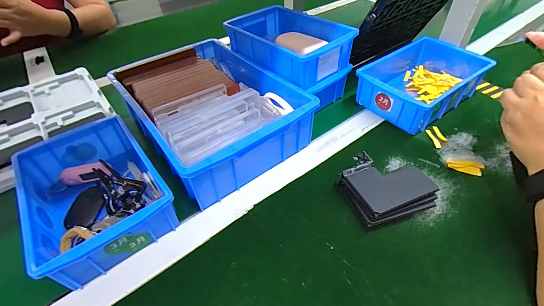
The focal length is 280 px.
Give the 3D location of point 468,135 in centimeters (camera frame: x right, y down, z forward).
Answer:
(30.3, -2.8, 42.6)

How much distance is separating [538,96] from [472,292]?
0.661 ft

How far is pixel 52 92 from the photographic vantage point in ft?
1.739

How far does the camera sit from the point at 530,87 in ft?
0.923

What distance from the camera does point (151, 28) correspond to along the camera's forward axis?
2.400 feet

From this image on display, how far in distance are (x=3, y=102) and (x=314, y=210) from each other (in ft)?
1.867

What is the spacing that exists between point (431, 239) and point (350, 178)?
0.109 m

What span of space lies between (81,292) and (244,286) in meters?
0.166

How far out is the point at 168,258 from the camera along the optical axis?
309 millimetres

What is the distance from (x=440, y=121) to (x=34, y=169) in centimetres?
58.7

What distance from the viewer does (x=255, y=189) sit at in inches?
14.55

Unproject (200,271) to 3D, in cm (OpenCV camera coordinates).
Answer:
(-7.7, 12.8, 29.9)

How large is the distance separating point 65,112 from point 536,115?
2.155ft

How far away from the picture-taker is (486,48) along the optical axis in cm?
62.1

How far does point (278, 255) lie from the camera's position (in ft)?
0.993

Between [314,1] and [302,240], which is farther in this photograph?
[314,1]

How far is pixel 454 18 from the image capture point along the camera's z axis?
1.567 ft

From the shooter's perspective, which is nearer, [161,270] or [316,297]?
[316,297]

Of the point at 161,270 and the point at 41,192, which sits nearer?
the point at 161,270

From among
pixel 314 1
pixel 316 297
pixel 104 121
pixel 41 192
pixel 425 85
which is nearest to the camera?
pixel 316 297

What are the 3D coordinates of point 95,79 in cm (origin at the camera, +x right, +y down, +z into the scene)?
(-36.3, -15.2, 56.9)

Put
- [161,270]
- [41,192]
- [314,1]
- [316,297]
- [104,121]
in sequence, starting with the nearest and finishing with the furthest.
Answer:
1. [316,297]
2. [161,270]
3. [41,192]
4. [104,121]
5. [314,1]

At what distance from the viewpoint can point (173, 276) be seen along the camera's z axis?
0.977ft
